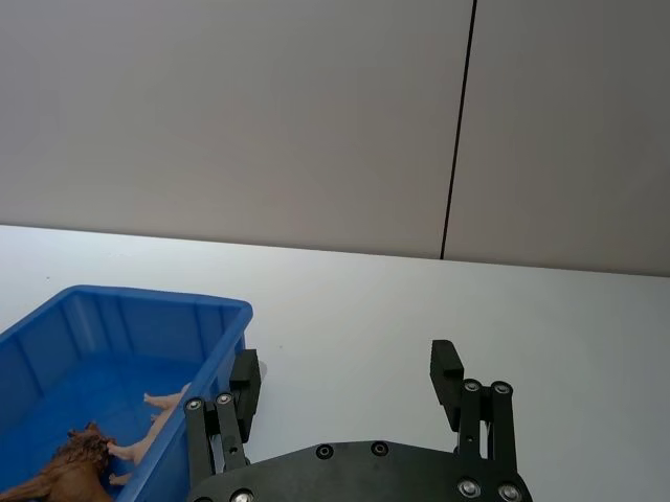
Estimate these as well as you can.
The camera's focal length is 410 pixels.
**Question:** please estimate depth for the point at (253, 457)
A: 527 mm
B: 300 mm
C: 924 mm
**Answer:** B: 300 mm

**Question:** dist the point at (16, 275) to the point at (407, 119)?
A: 528 mm
B: 329 mm
**Answer:** A: 528 mm

**Question:** Camera-to-point at (196, 63) range?
A: 746 mm
B: 503 mm
C: 229 mm
D: 339 mm
**Answer:** B: 503 mm

